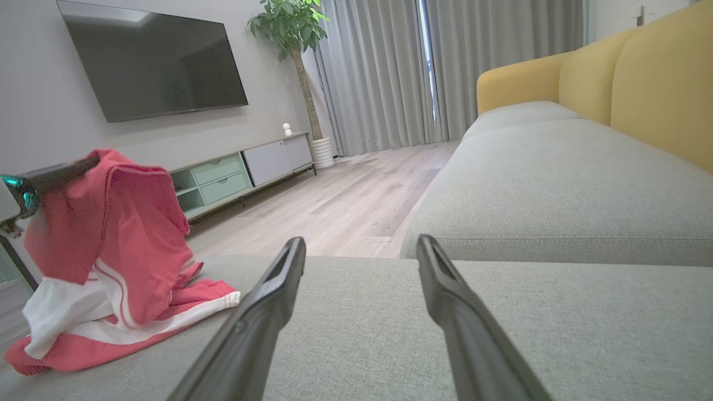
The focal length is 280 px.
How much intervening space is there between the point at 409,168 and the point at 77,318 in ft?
7.719

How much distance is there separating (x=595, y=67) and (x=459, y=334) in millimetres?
1719

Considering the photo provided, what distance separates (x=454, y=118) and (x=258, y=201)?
240.7 centimetres

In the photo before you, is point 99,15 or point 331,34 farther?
point 331,34

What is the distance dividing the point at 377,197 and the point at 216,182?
1.220 m

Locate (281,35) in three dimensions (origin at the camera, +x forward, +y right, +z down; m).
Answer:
(2.776, -0.772, -1.917)

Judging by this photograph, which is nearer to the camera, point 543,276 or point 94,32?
point 543,276

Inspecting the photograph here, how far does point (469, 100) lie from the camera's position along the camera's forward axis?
308.3cm

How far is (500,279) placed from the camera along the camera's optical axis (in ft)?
0.938

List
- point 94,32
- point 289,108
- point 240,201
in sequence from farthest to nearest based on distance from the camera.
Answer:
point 289,108 > point 240,201 > point 94,32

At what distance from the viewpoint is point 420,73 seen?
10.476 feet

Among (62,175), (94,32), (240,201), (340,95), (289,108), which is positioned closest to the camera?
(62,175)

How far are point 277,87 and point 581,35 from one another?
3.066 m

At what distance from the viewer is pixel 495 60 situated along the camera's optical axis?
2828 millimetres

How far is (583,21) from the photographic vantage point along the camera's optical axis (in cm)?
240.7

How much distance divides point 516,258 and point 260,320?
44.5cm

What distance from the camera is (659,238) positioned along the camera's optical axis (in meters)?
0.349

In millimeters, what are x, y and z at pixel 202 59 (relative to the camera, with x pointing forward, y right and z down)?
(2224, -1275, -1352)

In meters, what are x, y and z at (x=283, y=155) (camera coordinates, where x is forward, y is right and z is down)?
(2.630, -0.706, -0.649)

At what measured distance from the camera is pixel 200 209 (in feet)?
6.478

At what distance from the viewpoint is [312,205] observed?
6.660 feet

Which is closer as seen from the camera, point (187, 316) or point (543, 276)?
point (543, 276)

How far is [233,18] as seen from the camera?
2576mm
